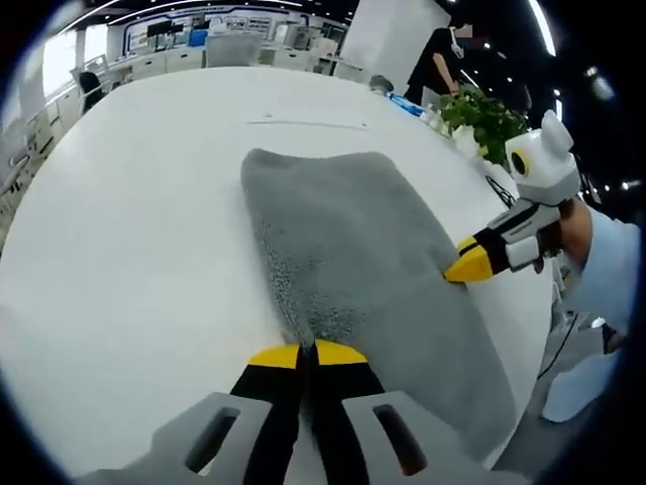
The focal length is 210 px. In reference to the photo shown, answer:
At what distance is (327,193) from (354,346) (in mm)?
122

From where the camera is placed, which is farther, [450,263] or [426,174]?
[426,174]

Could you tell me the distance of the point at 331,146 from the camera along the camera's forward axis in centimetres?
28.5

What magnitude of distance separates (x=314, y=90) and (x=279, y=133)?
353 mm

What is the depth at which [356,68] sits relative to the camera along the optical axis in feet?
7.77

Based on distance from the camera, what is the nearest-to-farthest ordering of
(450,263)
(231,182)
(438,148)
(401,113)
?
(450,263) → (231,182) → (438,148) → (401,113)

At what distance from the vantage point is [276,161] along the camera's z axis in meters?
0.19

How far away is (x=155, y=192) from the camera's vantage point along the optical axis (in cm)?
15.7

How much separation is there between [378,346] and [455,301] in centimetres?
8.7

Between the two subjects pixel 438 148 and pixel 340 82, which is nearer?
pixel 438 148

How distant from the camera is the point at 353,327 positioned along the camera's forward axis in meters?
0.12

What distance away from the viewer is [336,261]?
145 millimetres

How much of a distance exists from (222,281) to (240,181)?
4.14 inches

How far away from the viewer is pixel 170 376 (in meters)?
0.09

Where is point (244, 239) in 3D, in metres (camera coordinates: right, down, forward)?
(-0.055, -0.005, 0.156)

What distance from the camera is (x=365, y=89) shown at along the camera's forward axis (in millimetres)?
749

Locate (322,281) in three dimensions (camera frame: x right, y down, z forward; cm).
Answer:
(0.3, 2.2, 13.5)
